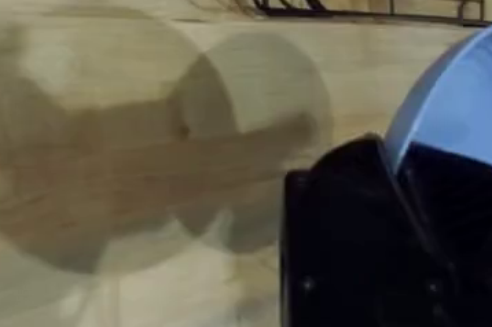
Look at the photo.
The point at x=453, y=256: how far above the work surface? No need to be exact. Approx. 275 mm.
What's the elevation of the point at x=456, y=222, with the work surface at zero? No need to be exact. Approx. 270 mm.
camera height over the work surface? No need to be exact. Approx. 332 mm.
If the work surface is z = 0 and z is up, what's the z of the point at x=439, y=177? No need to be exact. Approx. 256 mm.
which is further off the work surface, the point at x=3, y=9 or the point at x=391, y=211 The point at x=391, y=211.
